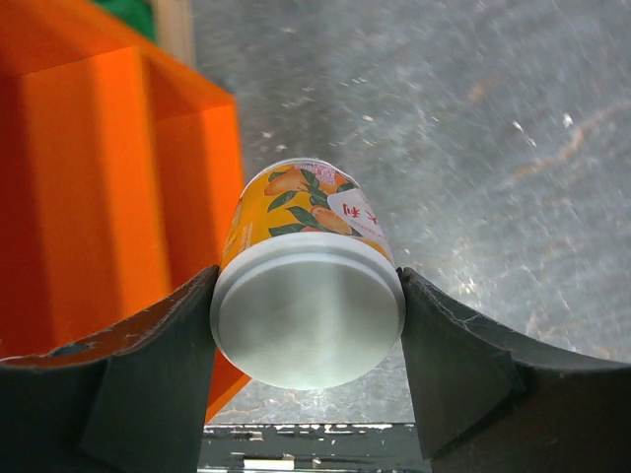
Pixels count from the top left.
would the lid @ 308,309 be more than 5 inches across
Write 1 for yes and 0 for no. 0
